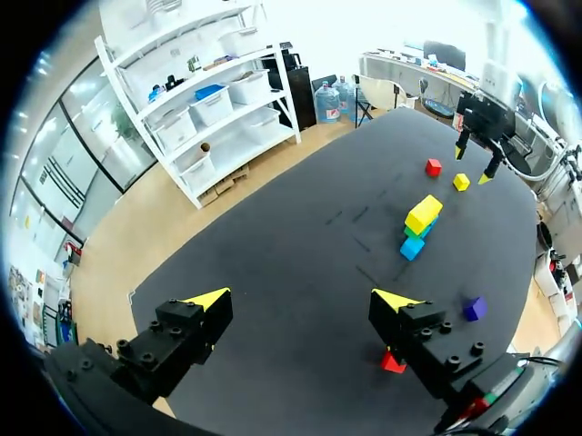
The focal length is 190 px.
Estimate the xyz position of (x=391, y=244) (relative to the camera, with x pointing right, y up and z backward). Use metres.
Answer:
(0.165, -0.041, -0.316)

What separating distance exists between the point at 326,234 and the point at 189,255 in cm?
30.1

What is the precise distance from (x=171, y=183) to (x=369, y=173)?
2.187 metres

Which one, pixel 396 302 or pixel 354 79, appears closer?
pixel 396 302

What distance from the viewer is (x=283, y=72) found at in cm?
114.6

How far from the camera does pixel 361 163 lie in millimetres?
440

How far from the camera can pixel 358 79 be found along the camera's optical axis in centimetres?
120.6

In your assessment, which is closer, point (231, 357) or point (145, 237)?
point (231, 357)

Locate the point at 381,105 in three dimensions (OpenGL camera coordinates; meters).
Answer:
(0.689, 0.984, -1.294)

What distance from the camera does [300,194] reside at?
414 mm

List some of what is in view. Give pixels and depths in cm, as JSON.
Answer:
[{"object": "red cube", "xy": [390, 365], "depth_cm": 18.7}]

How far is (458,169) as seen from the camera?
385 mm

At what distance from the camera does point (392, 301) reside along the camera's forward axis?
0.267 ft

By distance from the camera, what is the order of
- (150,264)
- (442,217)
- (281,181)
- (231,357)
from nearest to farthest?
1. (231,357)
2. (442,217)
3. (281,181)
4. (150,264)

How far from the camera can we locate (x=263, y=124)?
1398mm

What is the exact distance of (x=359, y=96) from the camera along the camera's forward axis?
1.438 m

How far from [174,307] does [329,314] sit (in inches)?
9.94

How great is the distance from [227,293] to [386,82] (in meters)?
1.596
